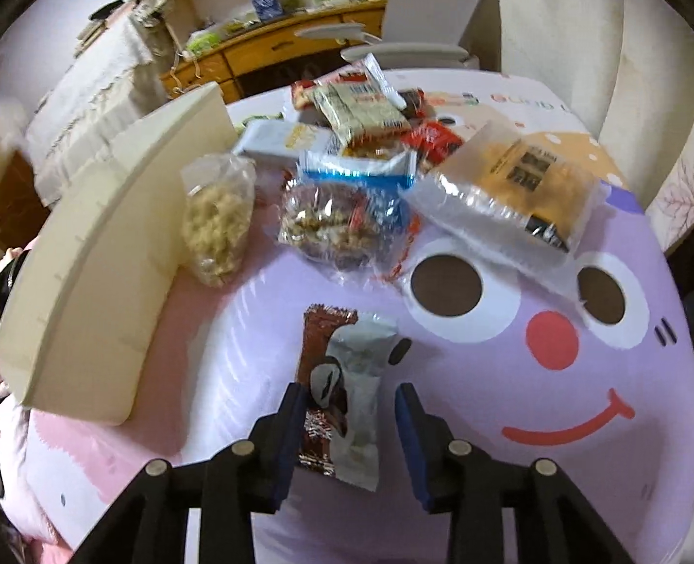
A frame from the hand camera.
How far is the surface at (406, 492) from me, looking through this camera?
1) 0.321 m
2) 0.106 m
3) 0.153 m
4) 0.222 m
2
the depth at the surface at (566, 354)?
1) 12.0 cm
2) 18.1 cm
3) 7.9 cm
1
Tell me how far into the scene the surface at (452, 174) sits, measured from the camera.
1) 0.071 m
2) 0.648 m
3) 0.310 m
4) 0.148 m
4
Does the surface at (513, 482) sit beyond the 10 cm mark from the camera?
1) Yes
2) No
2
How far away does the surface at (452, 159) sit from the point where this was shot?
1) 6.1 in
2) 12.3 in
1
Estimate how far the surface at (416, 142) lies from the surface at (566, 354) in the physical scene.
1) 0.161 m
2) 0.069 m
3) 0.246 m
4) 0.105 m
1
